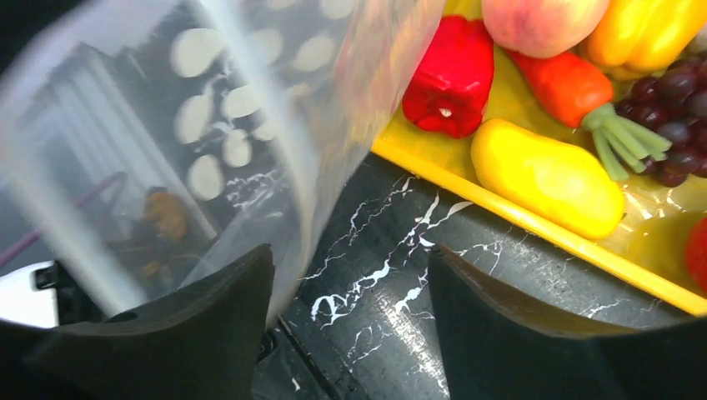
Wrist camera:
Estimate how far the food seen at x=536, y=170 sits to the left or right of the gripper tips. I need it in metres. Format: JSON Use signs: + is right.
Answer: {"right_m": 0.135}
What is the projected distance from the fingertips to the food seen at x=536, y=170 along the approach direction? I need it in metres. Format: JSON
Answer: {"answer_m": 0.102}
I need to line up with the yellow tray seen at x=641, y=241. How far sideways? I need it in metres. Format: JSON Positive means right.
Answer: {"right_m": 0.230}
